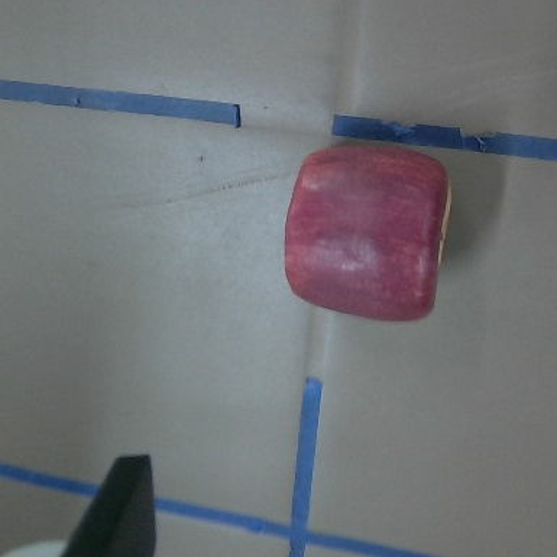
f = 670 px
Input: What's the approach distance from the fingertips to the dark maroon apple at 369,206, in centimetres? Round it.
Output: 11cm
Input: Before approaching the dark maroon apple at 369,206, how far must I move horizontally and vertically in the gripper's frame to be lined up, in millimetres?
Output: right 14mm, then up 53mm
